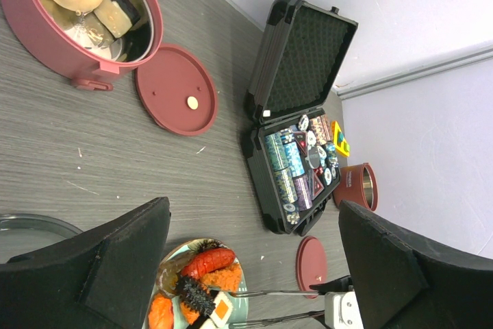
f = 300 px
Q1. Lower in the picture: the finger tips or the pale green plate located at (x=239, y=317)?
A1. the pale green plate located at (x=239, y=317)

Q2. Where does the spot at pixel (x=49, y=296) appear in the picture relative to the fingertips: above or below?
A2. below

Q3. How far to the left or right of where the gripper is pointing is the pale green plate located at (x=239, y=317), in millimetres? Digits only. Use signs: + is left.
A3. +27

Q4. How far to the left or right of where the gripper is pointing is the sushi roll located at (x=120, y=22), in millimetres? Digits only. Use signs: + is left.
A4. +166

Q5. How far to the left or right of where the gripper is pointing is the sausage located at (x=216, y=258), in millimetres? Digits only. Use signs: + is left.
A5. +57

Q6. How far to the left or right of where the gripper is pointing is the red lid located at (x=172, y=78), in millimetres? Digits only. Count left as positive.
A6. +128

